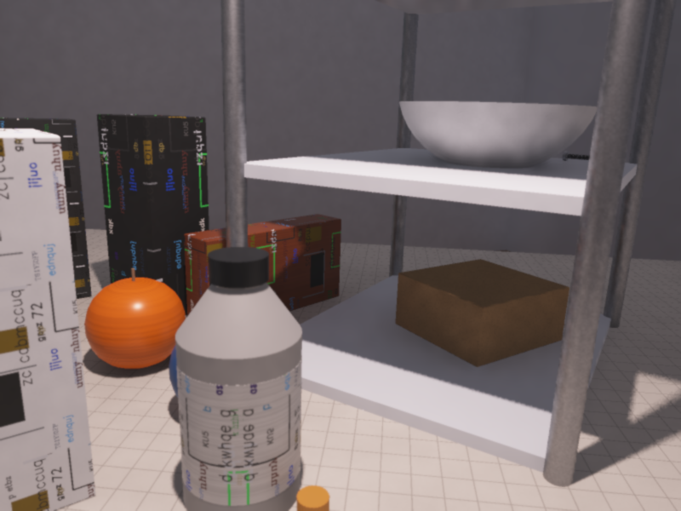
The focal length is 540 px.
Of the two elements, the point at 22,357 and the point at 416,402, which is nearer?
the point at 22,357

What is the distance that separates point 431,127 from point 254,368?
248 millimetres

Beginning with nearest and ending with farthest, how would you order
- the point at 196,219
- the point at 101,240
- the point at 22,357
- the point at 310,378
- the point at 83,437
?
the point at 22,357 < the point at 83,437 < the point at 310,378 < the point at 196,219 < the point at 101,240

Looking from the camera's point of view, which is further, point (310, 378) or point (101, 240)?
point (101, 240)

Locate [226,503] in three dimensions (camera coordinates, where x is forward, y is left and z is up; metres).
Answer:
(0.269, 0.057, -0.123)

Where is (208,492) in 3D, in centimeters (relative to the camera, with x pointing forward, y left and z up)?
(26.9, 6.6, -11.8)

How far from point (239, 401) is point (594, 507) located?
205mm

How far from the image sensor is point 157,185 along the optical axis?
49.5 cm

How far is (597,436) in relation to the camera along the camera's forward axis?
364mm

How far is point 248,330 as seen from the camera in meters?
0.255

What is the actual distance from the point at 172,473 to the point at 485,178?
0.869 feet

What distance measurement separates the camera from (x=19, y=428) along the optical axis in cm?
26.2

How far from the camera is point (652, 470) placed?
331 mm

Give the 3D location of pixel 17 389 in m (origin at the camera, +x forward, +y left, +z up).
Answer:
(0.258, 0.154, -0.064)

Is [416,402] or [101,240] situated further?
[101,240]

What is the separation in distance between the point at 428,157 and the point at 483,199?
20.4 cm

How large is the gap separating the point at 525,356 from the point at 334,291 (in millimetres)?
232

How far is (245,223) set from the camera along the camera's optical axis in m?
0.410

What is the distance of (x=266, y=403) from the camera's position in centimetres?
26.0

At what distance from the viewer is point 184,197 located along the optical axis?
1.720ft

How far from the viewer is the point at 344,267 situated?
2.428 feet

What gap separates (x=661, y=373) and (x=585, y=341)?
0.746ft

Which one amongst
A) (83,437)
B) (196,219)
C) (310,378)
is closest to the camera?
(83,437)
